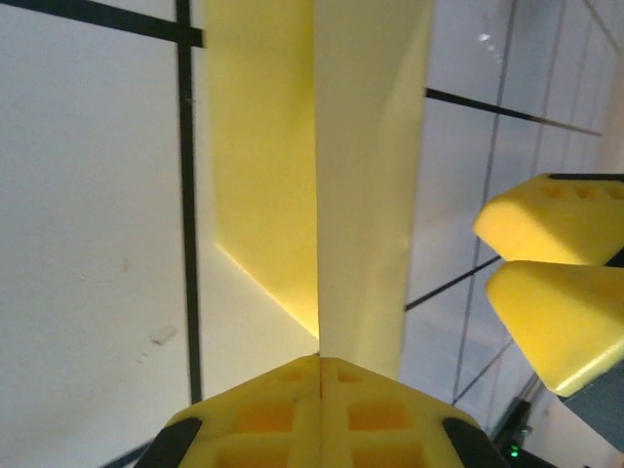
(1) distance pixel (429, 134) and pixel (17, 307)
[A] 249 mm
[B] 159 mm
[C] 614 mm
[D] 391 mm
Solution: B
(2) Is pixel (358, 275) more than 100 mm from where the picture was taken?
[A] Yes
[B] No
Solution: A
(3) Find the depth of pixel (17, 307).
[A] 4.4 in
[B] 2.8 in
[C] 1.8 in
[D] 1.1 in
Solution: B
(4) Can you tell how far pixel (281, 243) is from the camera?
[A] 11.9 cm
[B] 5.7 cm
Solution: A
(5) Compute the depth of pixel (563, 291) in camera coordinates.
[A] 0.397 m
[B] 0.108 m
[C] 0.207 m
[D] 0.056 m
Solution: B
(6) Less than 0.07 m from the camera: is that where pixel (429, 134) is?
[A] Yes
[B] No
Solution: B
